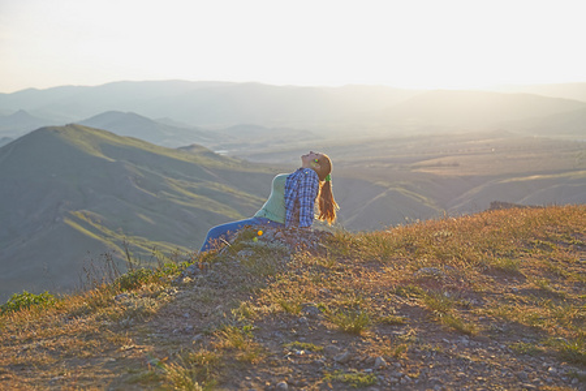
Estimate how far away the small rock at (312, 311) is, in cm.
444.5
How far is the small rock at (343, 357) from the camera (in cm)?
362.4
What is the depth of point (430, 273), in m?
5.535
